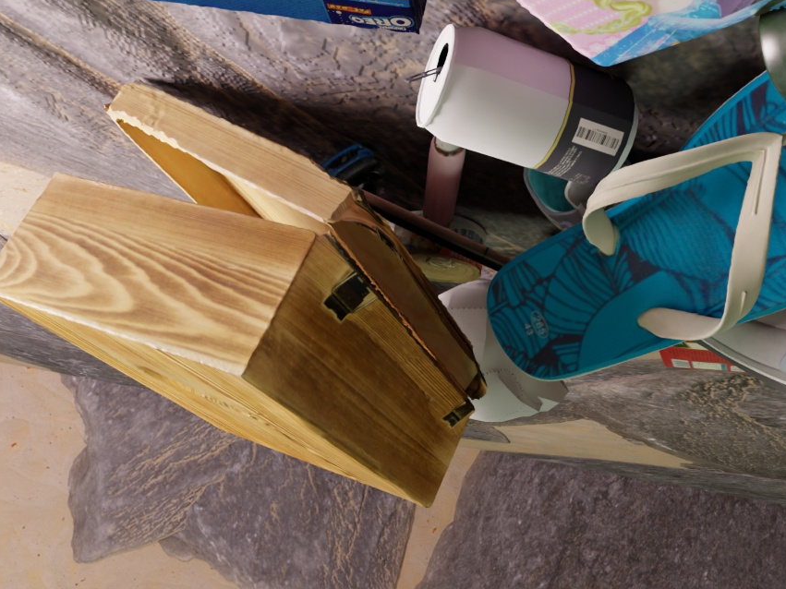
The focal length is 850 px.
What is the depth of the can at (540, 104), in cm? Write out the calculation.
Endpoints: (415, 76), (633, 141)
Real span ≈ 12.7 cm
Span in the image = sqrt((633 - 415)^2 + (141 - 76)^2) = 227 px
Distance = focal length * real span / span in the image = 850 * 12.7 / 227 = 47.6 cm
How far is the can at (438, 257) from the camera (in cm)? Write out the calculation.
Endpoints: (393, 229), (484, 229)
Real span ≈ 8.3 cm
Span in the image = 484 - 393 = 91 px
Distance = focal length * real span / span in the image = 850 * 8.3 / 91 = 77.5 cm
